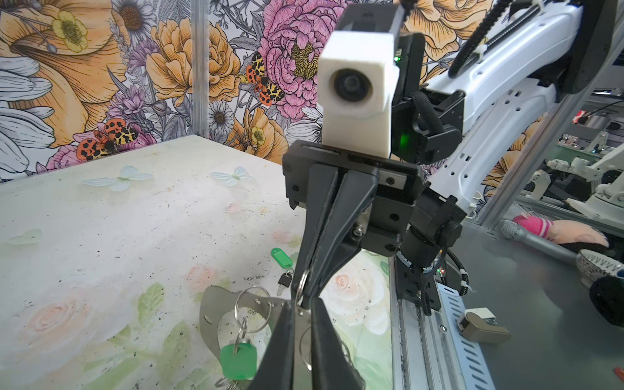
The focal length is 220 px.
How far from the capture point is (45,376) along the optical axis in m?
0.207

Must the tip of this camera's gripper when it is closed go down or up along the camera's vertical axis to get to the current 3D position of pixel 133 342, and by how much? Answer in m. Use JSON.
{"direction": "down", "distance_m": 0.110}

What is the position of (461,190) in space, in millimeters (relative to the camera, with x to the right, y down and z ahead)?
(254, 3, 357)

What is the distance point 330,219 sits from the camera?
13.0 cm

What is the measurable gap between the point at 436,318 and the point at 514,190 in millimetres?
474

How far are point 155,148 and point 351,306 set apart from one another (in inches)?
26.03

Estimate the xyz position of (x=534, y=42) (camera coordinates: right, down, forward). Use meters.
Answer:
(0.270, -0.161, 0.256)

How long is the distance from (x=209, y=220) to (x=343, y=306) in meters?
0.291

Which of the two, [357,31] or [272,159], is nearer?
[357,31]

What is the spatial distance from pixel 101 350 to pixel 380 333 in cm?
33.3

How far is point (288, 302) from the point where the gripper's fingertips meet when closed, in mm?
11

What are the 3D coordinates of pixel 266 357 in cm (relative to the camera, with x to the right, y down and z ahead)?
(-1.1, 4.7, 6.5)

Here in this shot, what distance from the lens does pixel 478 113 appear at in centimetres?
27.0

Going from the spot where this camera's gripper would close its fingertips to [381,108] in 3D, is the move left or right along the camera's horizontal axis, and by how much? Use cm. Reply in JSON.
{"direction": "right", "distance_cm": 3.8}

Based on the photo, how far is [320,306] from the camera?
0.283ft

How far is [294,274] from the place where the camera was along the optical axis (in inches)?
4.63

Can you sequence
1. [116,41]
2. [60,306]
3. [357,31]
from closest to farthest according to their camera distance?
[357,31] → [60,306] → [116,41]

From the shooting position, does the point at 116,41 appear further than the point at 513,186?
No

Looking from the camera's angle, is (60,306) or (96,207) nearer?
(60,306)

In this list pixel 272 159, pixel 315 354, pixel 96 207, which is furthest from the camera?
pixel 272 159

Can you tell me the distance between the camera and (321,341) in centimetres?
7.0

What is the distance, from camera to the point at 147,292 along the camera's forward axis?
0.292 metres

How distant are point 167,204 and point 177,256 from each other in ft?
0.493

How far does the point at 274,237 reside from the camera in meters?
0.432

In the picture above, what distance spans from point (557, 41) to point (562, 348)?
1.410 feet

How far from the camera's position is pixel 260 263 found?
1.215ft

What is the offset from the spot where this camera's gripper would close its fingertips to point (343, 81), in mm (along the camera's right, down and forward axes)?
(19, -100, 14)
